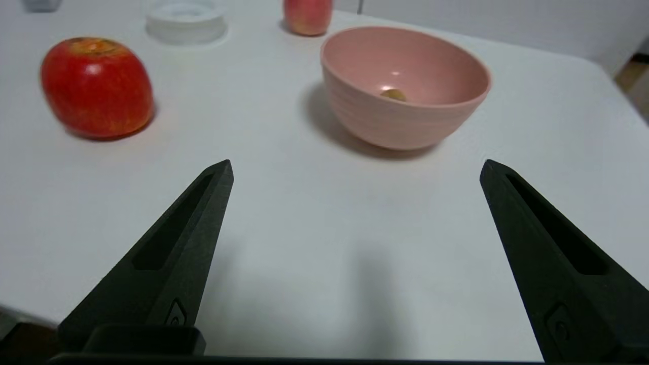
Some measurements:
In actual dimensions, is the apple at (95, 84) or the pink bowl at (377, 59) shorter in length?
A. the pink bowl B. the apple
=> B.
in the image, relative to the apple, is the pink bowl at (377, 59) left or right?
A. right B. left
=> A.
